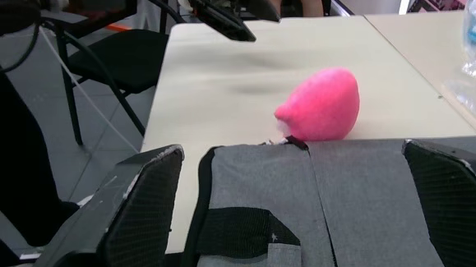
Estimate depth: the pink fluffy toy. I need it in m.
Answer:
0.303
the pink fluffy toy, width
I need it in m.
Answer:
0.077
